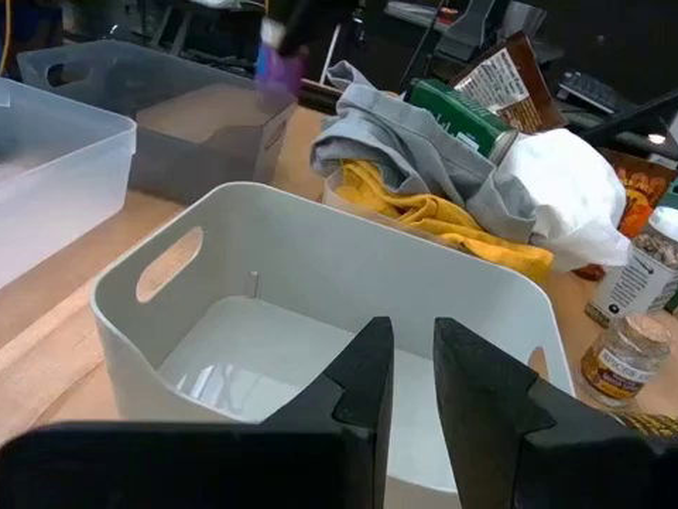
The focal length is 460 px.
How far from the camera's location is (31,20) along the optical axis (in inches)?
97.06

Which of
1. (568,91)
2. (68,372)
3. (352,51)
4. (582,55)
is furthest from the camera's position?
(582,55)

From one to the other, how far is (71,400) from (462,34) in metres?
0.639

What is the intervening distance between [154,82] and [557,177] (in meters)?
0.395

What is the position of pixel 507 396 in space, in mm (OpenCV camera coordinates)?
(25, 21, 66)

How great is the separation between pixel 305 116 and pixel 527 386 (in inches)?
25.57

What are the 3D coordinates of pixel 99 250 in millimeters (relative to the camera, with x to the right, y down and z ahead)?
(-165, -2, 321)

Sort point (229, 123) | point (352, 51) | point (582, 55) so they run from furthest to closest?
point (582, 55) → point (352, 51) → point (229, 123)

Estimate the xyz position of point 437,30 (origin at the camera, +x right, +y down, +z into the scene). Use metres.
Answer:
(0.211, -0.480, 0.971)

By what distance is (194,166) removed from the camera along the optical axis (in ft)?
1.199

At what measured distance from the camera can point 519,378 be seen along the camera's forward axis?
2.81 inches

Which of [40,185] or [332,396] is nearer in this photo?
[332,396]

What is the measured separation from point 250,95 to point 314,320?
253mm

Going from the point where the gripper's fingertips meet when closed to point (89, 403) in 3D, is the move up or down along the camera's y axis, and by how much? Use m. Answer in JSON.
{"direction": "down", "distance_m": 0.052}

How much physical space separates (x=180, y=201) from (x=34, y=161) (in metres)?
0.120

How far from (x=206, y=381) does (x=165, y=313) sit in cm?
4.3

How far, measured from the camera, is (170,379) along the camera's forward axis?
242mm

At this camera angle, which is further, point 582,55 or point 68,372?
point 582,55

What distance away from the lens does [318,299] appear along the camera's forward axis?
302 mm

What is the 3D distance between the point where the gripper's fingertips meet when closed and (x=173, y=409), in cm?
10.8

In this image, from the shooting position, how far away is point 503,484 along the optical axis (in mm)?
63

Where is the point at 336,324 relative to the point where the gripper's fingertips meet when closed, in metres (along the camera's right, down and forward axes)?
(-0.016, 0.027, 0.198)

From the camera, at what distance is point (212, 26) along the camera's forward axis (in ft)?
8.114

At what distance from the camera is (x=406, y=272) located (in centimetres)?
27.8

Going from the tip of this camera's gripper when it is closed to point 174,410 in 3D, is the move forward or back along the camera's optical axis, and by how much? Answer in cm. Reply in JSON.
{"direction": "forward", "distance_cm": 6.6}

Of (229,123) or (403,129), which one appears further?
(229,123)

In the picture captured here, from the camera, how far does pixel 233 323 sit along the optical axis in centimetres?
28.9
